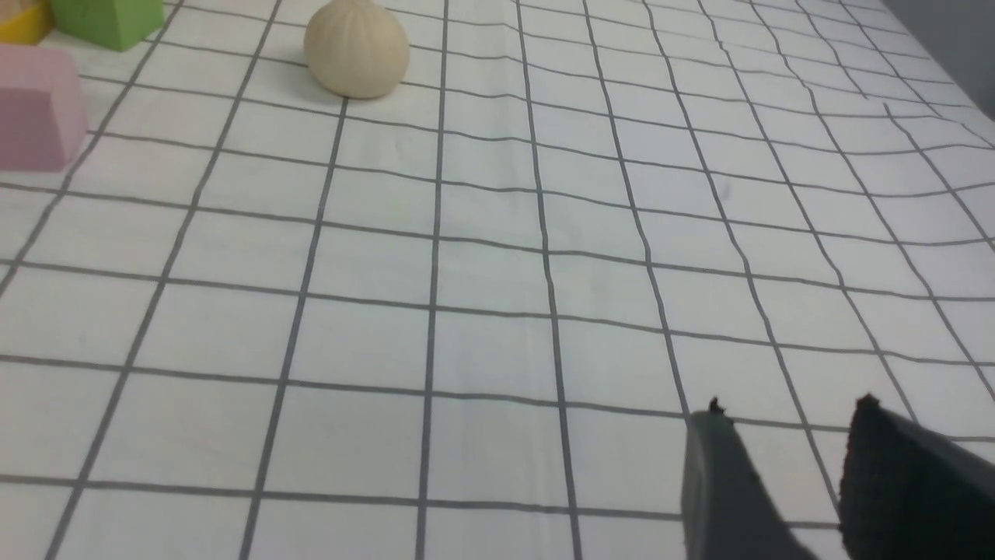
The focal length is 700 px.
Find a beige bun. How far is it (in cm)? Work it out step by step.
Pixel: (356, 48)
Endpoints: (304, 49), (409, 49)
Span in the image = 409 − 304 = 105 px
Actual span ≈ 5.1 cm
Distance from the camera = focal length × actual span ÷ span in the image = 700 × 5.1 ÷ 105 = 34.0 cm
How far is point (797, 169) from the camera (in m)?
0.395
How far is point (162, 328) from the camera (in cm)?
24.3
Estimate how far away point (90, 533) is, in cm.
19.3
